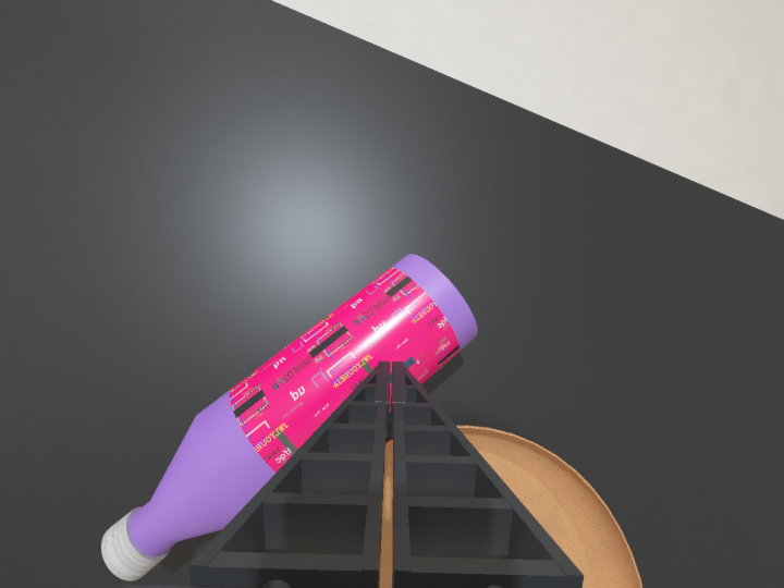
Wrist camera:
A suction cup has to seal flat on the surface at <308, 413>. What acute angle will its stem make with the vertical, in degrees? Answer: 4
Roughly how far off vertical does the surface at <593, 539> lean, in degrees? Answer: 51
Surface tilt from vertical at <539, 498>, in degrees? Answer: 90
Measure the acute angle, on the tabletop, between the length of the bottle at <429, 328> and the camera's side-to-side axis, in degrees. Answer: 39
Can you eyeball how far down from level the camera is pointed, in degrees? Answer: 77
